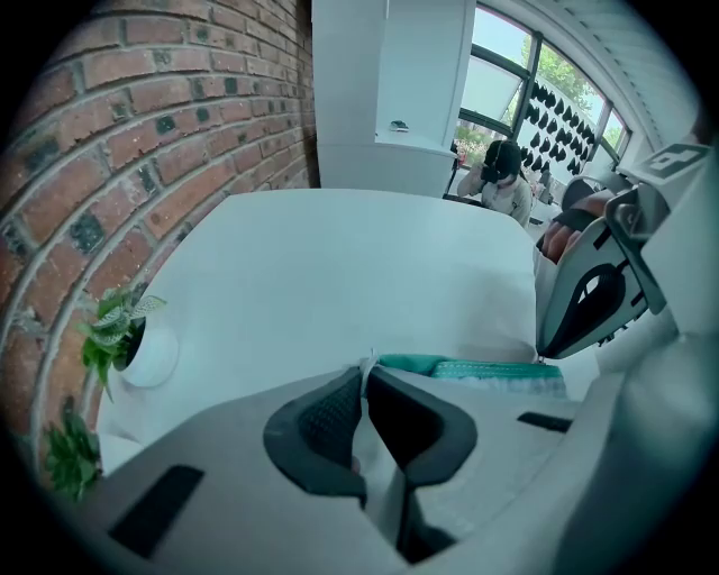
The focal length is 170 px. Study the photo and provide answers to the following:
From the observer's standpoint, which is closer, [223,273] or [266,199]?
[223,273]

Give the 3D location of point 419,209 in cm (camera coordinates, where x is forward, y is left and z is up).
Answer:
(24.6, -9.1, 12.2)

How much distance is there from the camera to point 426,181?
0.67 m

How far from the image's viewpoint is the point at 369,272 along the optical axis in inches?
6.51

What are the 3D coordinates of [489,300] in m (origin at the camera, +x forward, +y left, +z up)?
(0.150, -0.130, -0.014)

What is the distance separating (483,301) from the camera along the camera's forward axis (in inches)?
5.85

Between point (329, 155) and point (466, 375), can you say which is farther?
point (329, 155)

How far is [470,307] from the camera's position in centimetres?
14.4

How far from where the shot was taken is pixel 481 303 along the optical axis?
14.7cm

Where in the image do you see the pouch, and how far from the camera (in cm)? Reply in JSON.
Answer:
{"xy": [506, 384], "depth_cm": 8.6}

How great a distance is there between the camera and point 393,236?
0.20 metres

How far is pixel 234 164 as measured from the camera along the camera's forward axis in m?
0.28

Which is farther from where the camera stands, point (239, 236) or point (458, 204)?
point (458, 204)

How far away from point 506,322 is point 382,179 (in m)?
0.76

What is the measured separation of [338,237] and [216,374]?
0.593 feet

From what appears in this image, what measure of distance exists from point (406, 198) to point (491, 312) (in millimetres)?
223

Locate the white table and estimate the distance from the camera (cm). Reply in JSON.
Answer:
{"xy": [337, 270], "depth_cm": 16.6}

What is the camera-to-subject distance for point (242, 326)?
0.13 meters

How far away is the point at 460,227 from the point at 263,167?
1.698 feet

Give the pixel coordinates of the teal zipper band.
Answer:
(483, 368)
